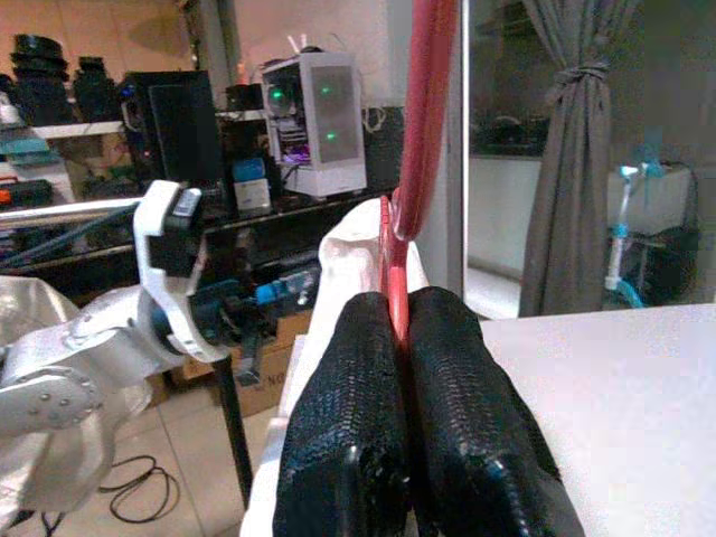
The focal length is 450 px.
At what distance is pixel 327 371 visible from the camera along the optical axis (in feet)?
0.216

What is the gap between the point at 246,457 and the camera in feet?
2.454

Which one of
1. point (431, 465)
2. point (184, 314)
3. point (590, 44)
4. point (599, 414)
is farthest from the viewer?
point (590, 44)

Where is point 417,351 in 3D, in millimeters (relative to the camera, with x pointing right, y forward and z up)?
(10, 73, -14)

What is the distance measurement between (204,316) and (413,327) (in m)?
0.224

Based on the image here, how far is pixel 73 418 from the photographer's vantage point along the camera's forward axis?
286 millimetres

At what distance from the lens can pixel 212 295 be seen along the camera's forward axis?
11.00 inches

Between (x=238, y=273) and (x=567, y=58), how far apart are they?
1.165m

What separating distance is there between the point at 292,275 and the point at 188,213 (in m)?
0.076

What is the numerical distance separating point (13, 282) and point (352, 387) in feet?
2.694

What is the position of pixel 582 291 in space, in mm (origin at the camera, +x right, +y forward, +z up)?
(585, 1165, -73)

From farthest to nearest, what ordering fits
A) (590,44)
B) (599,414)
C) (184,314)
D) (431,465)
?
1. (590,44)
2. (599,414)
3. (184,314)
4. (431,465)

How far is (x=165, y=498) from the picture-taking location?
1.202 metres

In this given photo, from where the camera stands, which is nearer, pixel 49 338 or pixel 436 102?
pixel 436 102

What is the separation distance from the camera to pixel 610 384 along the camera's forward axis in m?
0.445

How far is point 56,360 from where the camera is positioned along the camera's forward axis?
0.884 ft

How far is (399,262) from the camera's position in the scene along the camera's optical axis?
0.086 metres

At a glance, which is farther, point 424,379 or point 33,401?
point 33,401

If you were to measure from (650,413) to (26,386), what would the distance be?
48.7 centimetres

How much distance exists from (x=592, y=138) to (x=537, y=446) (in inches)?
49.08

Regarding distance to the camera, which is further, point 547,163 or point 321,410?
point 547,163

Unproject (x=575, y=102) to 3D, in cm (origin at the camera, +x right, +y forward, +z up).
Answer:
(55.3, 113.3, 41.0)

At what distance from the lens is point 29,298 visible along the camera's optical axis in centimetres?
72.0
